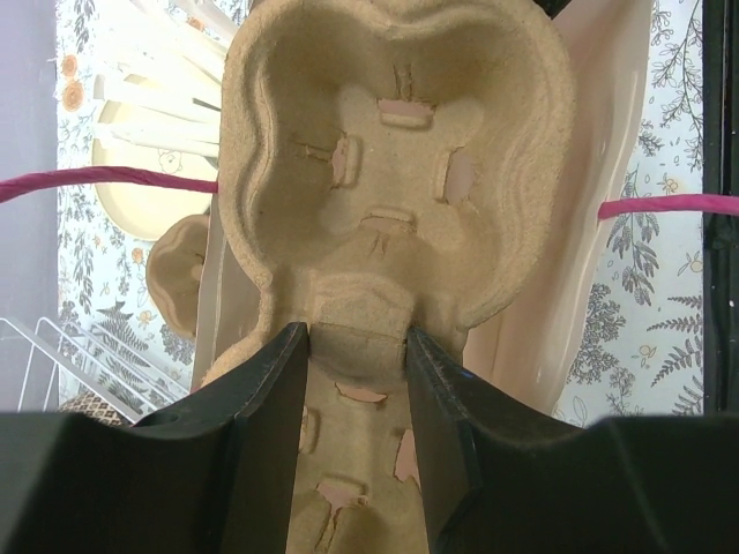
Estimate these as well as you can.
Q1. Looking at this photo, is the surface at (461, 194) or the surface at (351, 27) farther from where the picture was taken?
A1. the surface at (461, 194)

Q2. How far does the surface at (134, 80) lie from the point of view of this shot? In inches, please.
A2. 12 inches

Q3. What's the z-distance of the surface at (90, 349) from the camera? In inches, please.
A3. 22 inches

Q4. what is distance of the surface at (601, 181) to the camera
In inches, please.
A4. 5 inches

